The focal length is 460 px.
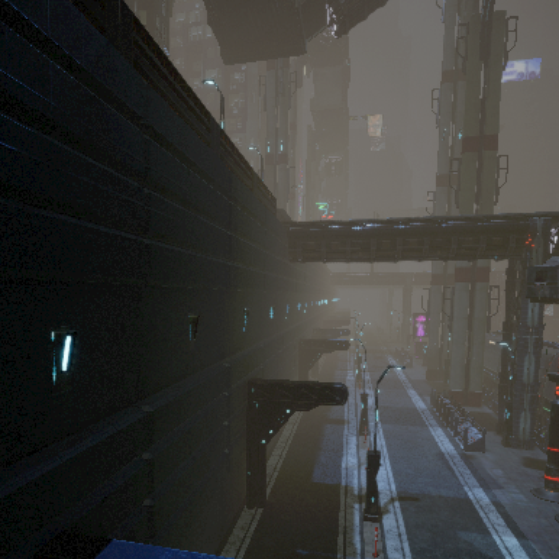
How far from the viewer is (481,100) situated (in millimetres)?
36170

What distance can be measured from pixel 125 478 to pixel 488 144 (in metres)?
35.3

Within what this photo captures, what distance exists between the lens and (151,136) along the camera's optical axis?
29.8 feet

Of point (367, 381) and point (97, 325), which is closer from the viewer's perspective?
point (97, 325)

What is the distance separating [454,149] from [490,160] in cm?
1124

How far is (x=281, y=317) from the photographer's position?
2705 centimetres

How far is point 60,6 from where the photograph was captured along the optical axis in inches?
238

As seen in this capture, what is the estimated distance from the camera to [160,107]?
9.18 meters

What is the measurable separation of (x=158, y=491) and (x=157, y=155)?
668 cm

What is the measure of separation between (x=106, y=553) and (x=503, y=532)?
15.7m

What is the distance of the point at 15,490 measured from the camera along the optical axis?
4651 millimetres

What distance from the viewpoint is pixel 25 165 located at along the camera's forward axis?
5.19 m

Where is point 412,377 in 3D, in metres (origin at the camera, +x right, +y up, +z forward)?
(13.11, -10.21, 48.05)

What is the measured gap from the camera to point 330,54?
7026 centimetres

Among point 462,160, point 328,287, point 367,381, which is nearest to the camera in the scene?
point 462,160

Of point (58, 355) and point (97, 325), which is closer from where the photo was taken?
point (58, 355)

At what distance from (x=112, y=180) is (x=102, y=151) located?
17.4 inches

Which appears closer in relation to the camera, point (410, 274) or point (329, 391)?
point (329, 391)

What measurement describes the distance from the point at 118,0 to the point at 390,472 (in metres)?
20.3

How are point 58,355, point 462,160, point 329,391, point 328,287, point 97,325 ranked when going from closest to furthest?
point 58,355 < point 97,325 < point 329,391 < point 462,160 < point 328,287

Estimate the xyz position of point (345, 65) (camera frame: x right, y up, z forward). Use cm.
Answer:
(889, 3046, 7494)

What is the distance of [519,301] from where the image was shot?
26989 mm

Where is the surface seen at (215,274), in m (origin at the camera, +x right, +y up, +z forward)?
(-1.83, 0.07, 12.78)
